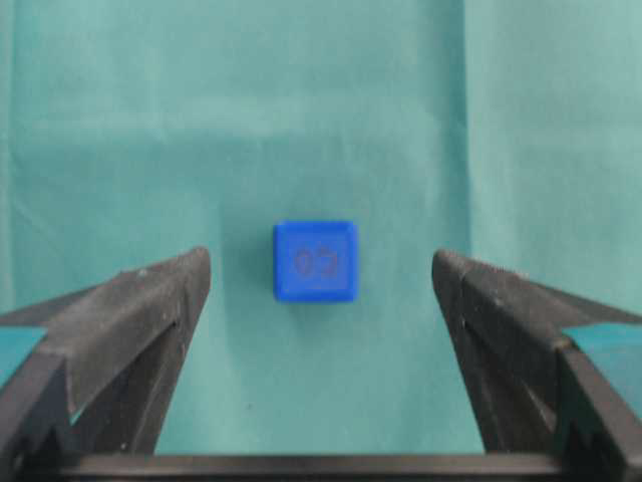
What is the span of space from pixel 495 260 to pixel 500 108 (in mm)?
79

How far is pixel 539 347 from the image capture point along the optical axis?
104mm

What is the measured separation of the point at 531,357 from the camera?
10.7cm

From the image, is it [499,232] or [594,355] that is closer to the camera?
[594,355]

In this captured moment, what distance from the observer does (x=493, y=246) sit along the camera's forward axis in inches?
13.07

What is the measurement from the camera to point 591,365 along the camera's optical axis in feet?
0.30

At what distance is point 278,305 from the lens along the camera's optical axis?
0.33 metres

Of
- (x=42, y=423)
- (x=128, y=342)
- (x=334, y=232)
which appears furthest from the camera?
(x=334, y=232)

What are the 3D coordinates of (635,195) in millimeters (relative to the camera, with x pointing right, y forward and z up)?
(170, 332, 22)

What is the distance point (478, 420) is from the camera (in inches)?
5.30

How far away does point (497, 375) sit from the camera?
0.437 feet

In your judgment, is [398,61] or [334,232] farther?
[398,61]

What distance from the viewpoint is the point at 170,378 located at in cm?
13.8

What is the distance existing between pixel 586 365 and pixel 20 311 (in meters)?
0.09

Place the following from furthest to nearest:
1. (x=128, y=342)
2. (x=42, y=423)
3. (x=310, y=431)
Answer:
(x=310, y=431), (x=128, y=342), (x=42, y=423)

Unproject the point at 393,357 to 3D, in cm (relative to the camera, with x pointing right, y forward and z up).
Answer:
(4.4, 33.1, -6.3)

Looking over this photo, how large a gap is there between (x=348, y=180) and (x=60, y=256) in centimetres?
15.6

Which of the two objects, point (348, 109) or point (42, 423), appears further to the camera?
point (348, 109)

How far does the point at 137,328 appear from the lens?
115 mm

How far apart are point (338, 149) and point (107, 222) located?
0.13 meters

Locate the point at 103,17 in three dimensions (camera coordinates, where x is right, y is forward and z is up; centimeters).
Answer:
(-10.8, 33.5, 11.6)

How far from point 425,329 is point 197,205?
0.14 meters

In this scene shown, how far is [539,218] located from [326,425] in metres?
0.15
